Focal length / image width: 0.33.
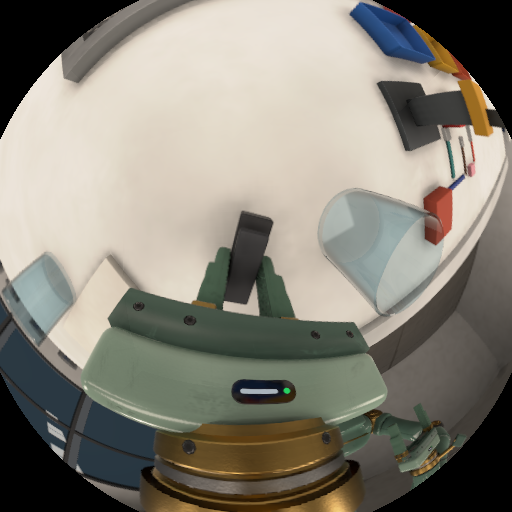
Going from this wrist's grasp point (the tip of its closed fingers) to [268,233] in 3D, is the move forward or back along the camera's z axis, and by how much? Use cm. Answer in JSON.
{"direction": "back", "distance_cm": 2.4}

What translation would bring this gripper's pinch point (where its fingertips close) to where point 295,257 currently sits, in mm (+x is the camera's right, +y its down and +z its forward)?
(56, -3, 37)

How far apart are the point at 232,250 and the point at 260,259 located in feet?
0.078

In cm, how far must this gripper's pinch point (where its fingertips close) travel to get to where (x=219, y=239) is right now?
4.1

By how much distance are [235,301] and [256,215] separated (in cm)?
7.5

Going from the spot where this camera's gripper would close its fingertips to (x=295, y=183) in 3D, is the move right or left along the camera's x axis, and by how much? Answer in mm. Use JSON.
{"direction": "right", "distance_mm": 50}

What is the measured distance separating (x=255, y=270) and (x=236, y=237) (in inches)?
1.15

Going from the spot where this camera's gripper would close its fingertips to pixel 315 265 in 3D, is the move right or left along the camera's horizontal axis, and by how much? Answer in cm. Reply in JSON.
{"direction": "right", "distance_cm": 8.4}

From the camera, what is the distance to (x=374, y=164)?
0.143 meters

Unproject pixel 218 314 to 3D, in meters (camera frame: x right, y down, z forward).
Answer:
(-0.014, 0.022, 0.061)

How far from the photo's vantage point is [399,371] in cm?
292.7

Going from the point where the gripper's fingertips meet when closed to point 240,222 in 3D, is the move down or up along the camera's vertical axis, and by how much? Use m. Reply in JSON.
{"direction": "up", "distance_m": 0.029}

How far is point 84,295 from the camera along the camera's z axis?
0.181m

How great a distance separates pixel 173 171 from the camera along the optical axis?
0.138m

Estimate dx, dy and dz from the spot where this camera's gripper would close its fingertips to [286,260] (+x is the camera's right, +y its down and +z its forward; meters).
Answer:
(0.046, 0.001, 0.038)

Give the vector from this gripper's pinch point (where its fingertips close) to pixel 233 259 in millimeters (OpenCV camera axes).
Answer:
(-5, -2, -27)

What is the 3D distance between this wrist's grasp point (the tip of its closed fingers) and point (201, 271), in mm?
65

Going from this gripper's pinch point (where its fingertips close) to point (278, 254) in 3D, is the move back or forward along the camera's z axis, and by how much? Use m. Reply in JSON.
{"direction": "forward", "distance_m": 0.034}

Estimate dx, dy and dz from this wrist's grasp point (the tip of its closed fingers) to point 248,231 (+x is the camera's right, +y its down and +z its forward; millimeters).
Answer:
(6, -22, -34)

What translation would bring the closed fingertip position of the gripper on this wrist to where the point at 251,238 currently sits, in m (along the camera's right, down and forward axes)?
(0.008, -0.017, -0.034)
